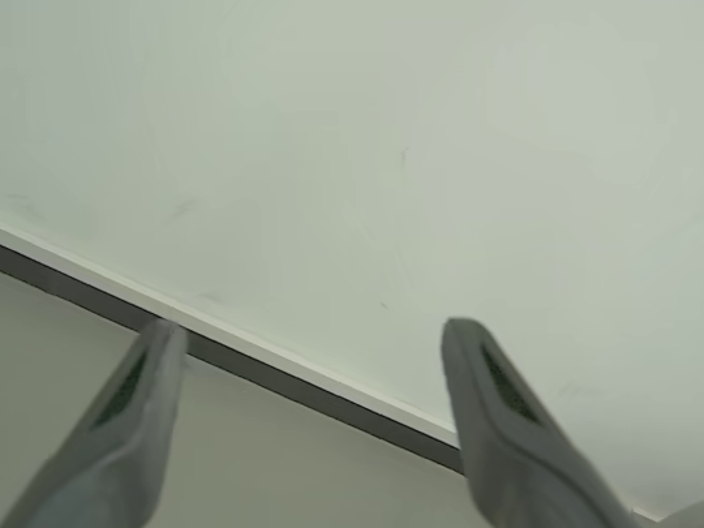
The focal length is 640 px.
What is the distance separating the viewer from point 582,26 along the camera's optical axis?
0.66 m

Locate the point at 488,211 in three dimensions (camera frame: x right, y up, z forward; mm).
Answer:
(157, 60, 751)

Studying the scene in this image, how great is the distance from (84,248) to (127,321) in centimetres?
11.3

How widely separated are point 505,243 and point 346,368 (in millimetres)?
270

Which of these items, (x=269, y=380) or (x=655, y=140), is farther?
(x=269, y=380)

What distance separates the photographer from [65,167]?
742mm

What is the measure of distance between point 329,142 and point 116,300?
1.157 feet

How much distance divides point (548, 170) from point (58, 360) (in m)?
0.61

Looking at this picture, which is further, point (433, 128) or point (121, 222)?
point (121, 222)

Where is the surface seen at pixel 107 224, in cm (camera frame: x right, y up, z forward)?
(-30.6, 5.0, 77.6)

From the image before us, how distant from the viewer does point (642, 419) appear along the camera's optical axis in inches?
34.97

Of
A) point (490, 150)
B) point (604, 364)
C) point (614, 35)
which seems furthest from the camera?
point (604, 364)

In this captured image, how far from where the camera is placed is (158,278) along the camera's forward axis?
81.1 cm

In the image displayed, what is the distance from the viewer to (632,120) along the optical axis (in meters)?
0.70

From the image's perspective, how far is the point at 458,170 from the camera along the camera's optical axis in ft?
2.39

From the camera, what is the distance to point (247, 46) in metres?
0.67

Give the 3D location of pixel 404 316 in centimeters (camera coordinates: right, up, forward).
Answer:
(6.8, -6.7, 82.4)

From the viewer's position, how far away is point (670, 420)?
886 mm

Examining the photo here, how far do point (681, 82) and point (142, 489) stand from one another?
0.73 metres

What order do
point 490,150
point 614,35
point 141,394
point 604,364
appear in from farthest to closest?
point 604,364 > point 490,150 > point 614,35 > point 141,394

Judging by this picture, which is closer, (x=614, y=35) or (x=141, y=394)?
(x=141, y=394)

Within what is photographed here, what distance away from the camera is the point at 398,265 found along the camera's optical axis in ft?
2.59

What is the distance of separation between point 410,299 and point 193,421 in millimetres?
312
